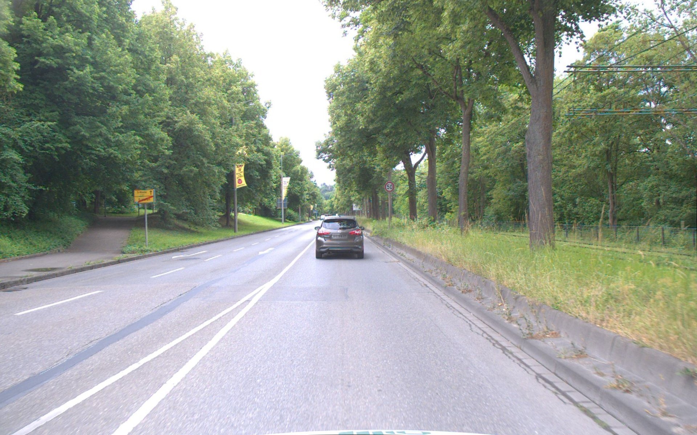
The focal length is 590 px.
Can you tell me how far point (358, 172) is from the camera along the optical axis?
6322 centimetres

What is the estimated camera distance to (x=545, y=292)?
8242 millimetres

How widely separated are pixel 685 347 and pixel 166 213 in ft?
141

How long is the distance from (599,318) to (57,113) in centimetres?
2907

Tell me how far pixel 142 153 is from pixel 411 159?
16.5 metres

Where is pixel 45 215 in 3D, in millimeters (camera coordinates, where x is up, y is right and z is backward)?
(-77, -19449, -36922)

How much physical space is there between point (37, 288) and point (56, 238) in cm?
1628

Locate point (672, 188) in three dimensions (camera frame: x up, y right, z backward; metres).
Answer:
(1.37, 18.10, -33.36)

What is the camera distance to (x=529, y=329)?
7.22 meters

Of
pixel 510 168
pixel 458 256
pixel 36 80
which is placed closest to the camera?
pixel 458 256

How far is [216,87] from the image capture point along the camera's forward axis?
157 feet

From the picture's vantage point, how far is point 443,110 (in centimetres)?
2659

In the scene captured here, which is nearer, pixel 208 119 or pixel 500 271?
pixel 500 271

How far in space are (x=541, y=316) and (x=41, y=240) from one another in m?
23.1

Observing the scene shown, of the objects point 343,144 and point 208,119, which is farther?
point 208,119

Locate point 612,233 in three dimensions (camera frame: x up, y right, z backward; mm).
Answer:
(-1154, 15631, -35502)

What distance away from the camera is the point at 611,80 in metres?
37.3

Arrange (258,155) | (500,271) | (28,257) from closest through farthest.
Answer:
(500,271) → (28,257) → (258,155)

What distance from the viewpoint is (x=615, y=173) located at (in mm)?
37656

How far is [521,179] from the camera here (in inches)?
2285

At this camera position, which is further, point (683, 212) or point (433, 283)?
point (683, 212)

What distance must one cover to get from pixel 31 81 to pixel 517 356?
26.4 m

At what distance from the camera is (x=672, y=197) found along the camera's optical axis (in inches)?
1329
